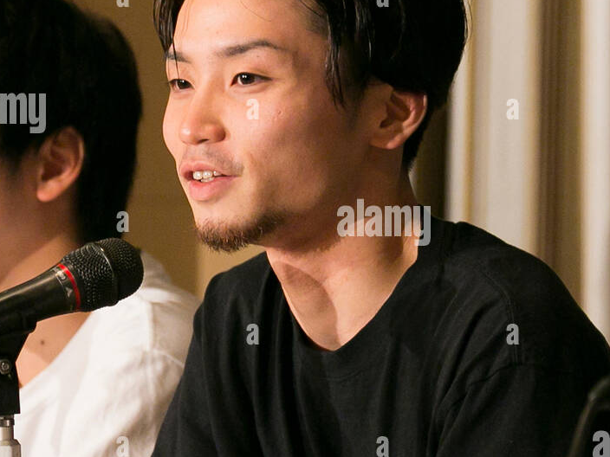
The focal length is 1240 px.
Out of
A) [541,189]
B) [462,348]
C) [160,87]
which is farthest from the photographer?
[160,87]

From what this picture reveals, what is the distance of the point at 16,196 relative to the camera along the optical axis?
1891mm

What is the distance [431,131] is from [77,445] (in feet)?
2.15

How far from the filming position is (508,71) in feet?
5.53

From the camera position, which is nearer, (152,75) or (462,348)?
(462,348)

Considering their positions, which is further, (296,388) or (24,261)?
(24,261)

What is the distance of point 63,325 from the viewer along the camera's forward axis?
5.92 feet

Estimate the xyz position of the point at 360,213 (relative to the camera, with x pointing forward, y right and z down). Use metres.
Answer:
(1.35, 0.06, -0.02)

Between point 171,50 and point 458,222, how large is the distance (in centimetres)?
38

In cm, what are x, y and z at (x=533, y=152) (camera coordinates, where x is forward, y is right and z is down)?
(166, 31, -10)

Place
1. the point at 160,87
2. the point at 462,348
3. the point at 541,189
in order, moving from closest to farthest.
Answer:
the point at 462,348, the point at 541,189, the point at 160,87

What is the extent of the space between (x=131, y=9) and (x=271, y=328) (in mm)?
1018

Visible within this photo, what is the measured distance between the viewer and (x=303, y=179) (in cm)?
134

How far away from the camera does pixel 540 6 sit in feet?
5.44

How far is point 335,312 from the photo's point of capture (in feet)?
4.41

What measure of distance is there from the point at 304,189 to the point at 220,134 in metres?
0.11

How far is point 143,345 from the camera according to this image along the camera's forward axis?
1635 mm

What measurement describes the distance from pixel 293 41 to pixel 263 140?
0.11m

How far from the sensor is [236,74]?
133cm

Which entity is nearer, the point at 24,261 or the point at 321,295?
the point at 321,295

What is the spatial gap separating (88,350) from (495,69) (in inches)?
26.8

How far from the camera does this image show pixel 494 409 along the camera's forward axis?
1148 mm

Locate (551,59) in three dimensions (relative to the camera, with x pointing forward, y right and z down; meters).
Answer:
(1.66, 0.33, -0.23)
